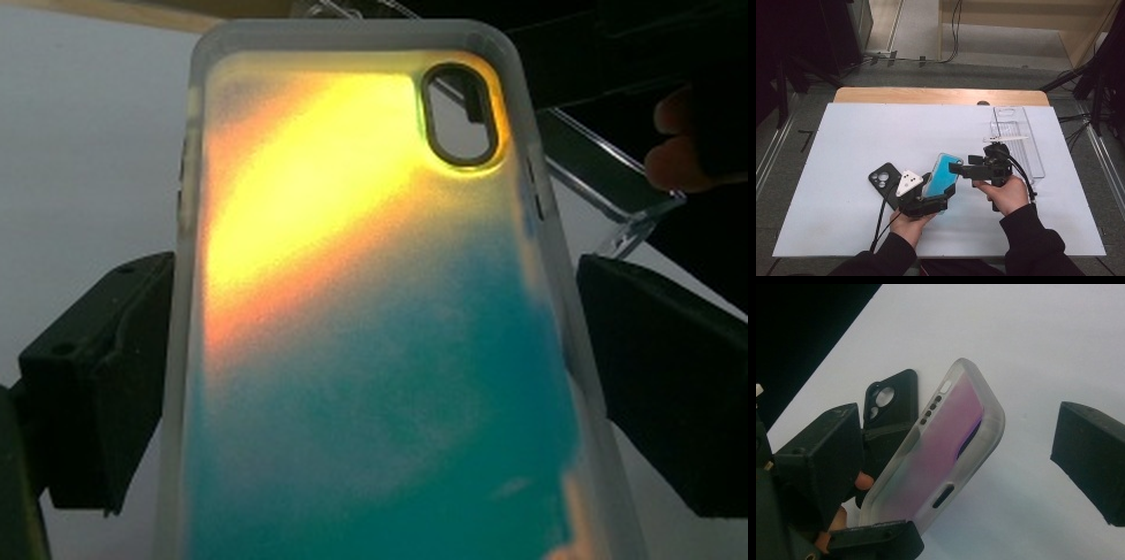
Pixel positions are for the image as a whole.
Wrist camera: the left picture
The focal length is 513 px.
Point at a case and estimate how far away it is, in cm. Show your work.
Position in the image: (377, 314)
Opposite edges: (175, 288), (574, 288)
Apparent span = 574 - 175 = 399 px
Actual span ≈ 6.9 cm
Depth = focal length × actual span / apparent span = 513 × 6.9 / 399 = 8.9 cm
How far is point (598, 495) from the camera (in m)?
0.077
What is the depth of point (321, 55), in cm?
10.3
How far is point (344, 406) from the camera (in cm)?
8.1
